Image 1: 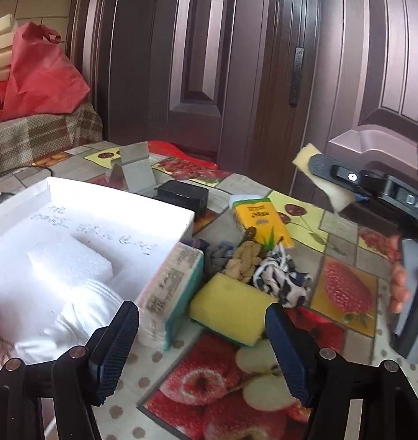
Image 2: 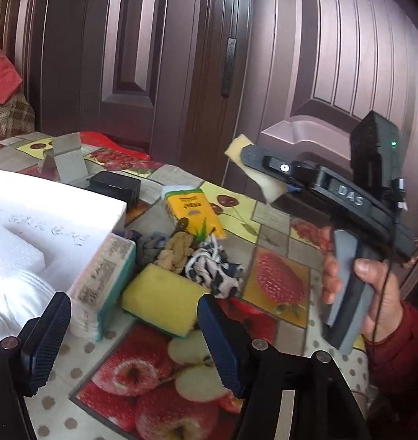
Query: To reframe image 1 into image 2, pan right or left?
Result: right
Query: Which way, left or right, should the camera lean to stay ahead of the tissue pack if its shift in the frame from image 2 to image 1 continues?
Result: right
